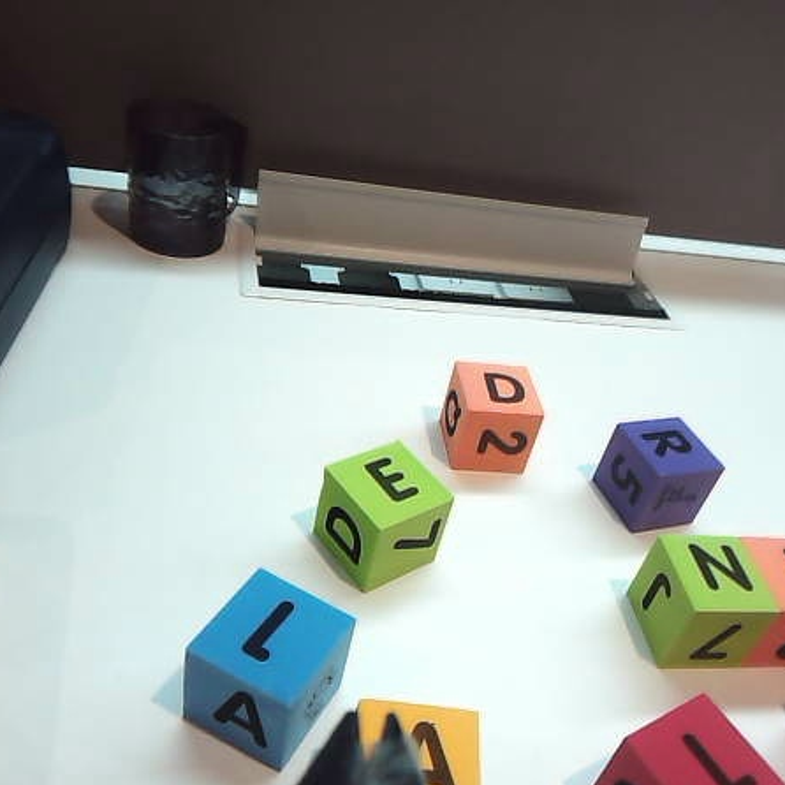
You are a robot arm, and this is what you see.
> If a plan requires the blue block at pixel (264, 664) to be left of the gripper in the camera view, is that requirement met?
Yes.
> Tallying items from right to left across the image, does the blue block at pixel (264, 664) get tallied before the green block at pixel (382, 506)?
No.
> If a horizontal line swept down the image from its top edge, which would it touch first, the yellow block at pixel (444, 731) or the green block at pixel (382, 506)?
The green block.
